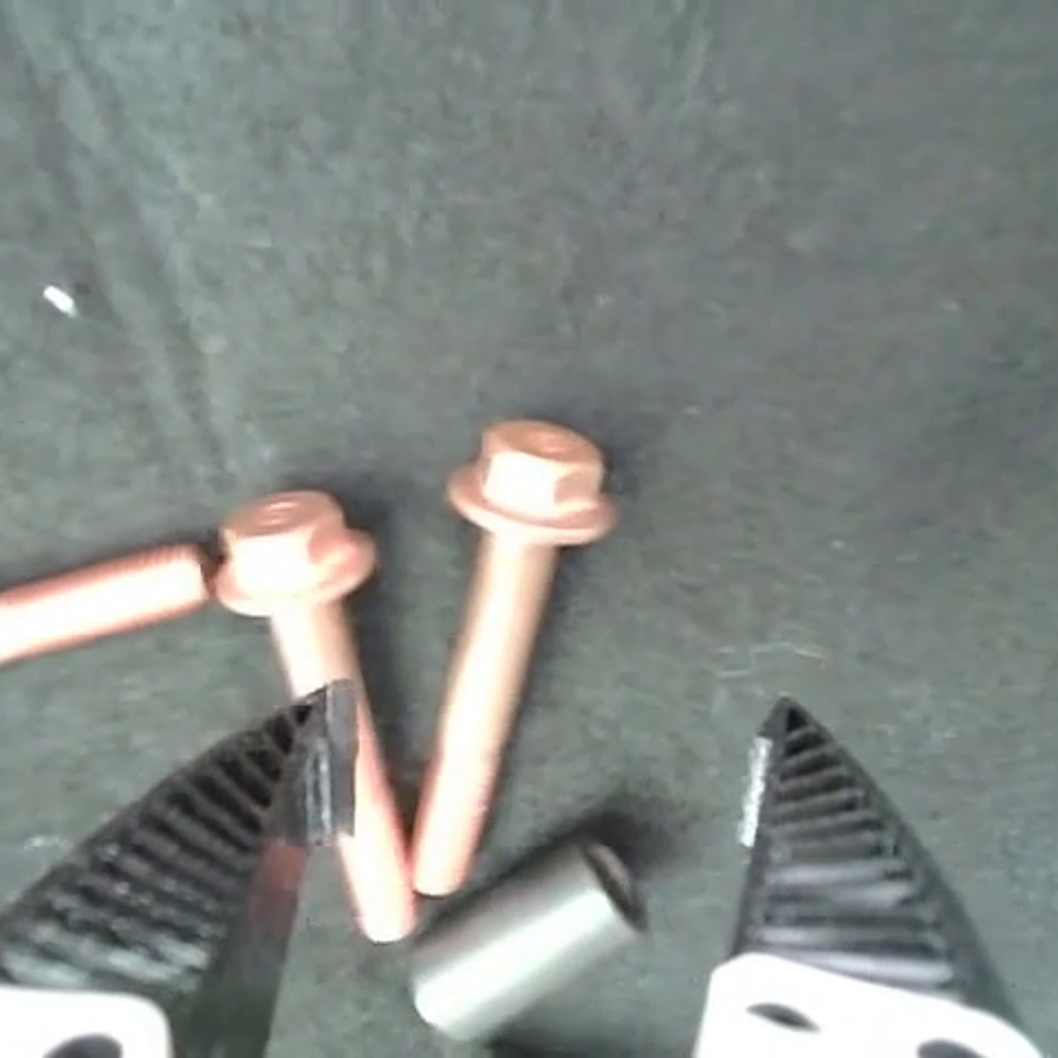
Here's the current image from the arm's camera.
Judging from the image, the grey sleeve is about 4 centimeters long.
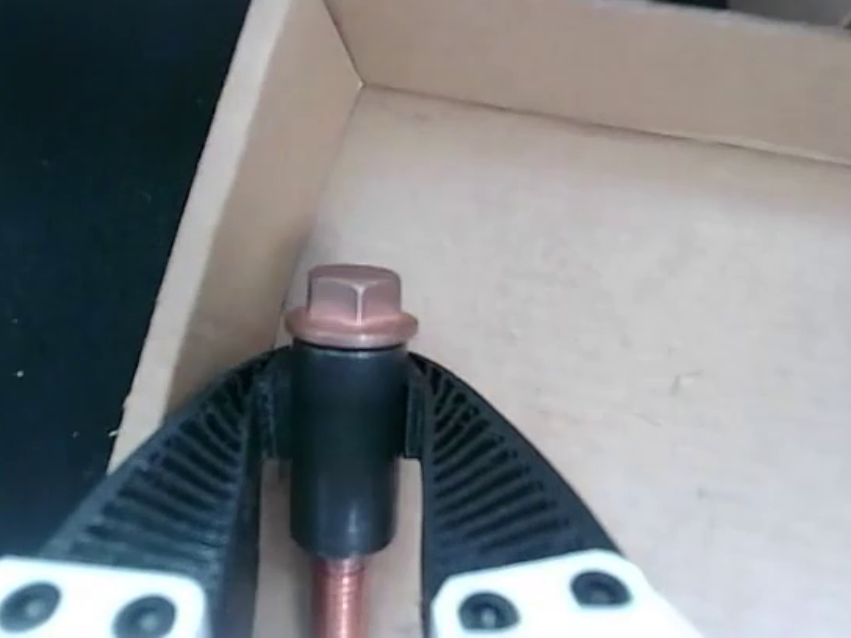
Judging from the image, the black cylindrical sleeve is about 3 centimeters long.
